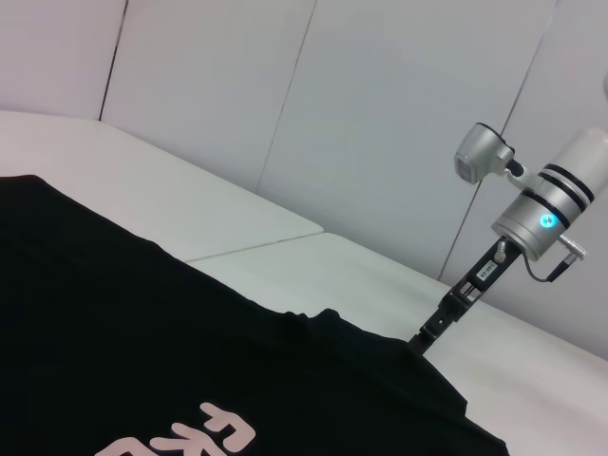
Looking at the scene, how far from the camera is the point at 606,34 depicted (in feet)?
2.651

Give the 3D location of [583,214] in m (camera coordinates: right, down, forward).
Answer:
(0.416, -0.025, 0.850)

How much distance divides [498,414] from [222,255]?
0.356 meters

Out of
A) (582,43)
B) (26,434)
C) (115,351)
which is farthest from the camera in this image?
(582,43)

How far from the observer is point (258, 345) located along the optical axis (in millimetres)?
522

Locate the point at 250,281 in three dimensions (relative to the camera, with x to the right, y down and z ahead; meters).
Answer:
(-0.054, 0.058, 0.665)

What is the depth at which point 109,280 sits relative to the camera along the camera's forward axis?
0.548m

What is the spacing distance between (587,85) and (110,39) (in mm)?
827

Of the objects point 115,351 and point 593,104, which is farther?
point 593,104

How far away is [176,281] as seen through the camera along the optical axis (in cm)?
59.0

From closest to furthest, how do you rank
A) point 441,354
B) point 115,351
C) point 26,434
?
1. point 26,434
2. point 115,351
3. point 441,354

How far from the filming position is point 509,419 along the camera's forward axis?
0.553 meters

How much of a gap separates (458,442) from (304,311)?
21.9cm

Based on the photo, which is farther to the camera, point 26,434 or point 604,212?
point 604,212

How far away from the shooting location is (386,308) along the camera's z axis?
0.728m

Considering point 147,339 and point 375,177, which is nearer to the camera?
point 147,339

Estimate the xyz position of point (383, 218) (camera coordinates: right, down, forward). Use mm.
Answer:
(144, -23, 971)

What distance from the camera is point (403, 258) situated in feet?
3.173

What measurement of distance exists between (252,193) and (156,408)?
69.2cm

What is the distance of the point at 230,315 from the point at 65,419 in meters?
0.215

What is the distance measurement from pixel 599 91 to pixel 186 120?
0.689 m

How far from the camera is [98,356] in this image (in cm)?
43.0

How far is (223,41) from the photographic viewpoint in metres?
1.036
